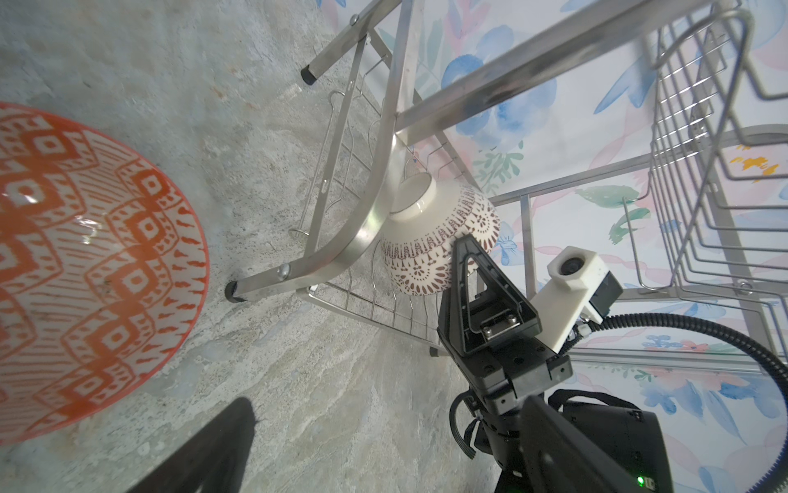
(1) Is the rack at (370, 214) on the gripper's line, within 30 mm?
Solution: No.
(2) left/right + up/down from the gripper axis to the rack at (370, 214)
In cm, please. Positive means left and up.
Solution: 0.7, 4.4
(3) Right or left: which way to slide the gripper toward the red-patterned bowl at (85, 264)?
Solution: left
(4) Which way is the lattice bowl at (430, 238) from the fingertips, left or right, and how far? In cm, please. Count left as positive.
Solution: -3.5
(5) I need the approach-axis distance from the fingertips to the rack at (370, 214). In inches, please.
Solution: 2.6
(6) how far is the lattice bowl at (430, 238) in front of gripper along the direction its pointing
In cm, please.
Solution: 12.9
